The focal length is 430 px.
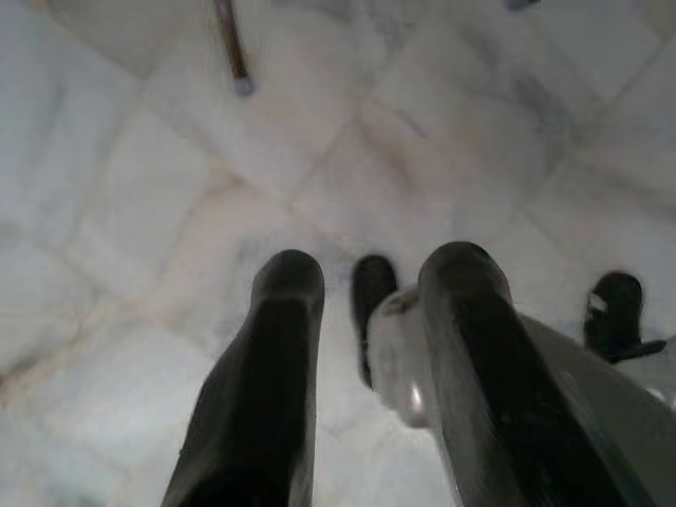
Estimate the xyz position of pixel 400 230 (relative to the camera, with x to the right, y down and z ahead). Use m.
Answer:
(0.081, -0.027, 0.600)

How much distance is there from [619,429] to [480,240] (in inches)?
18.90

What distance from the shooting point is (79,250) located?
0.618m

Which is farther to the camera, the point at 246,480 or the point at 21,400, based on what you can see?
the point at 21,400

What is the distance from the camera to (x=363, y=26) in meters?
0.581

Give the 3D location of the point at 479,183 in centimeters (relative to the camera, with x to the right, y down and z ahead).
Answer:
(18.7, -9.2, 59.1)

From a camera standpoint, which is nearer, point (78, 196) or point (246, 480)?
point (246, 480)

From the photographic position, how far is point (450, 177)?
592 mm

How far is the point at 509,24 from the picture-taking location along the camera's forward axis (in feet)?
1.883

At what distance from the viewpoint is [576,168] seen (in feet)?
1.918

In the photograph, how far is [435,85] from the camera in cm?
58.3

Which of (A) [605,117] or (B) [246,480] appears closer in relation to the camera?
(B) [246,480]

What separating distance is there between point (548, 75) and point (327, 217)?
1.155 feet

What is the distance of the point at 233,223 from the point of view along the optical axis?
60.8cm

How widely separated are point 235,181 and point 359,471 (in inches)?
17.93

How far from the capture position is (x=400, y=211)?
598 millimetres

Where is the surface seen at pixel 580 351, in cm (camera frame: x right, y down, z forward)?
(9.0, 3.8, 16.3)

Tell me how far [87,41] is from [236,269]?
376mm

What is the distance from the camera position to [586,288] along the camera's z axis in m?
0.597

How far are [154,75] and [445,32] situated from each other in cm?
40.0
